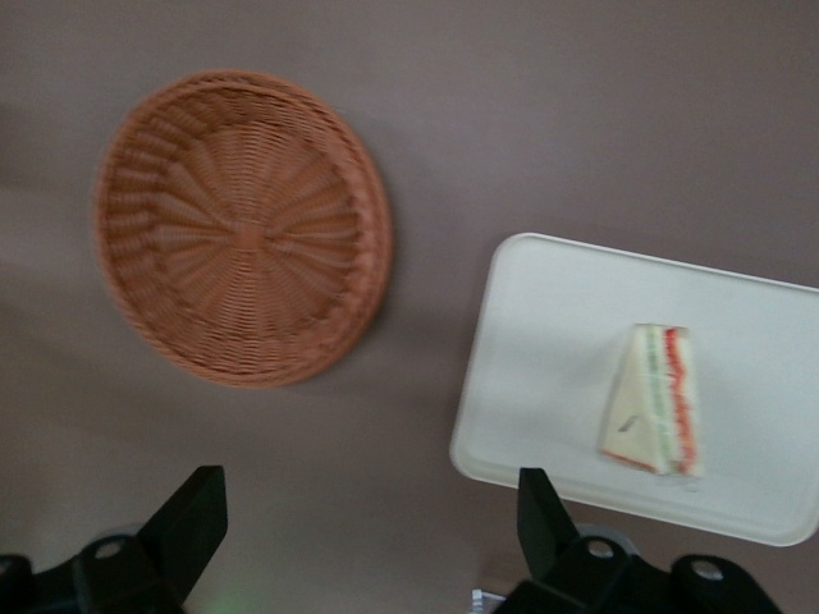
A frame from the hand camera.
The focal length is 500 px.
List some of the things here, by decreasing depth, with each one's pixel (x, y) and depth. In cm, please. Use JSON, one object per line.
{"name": "brown wicker basket", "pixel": [243, 229], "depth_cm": 50.2}
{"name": "white plastic tray", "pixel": [557, 316], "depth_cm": 49.7}

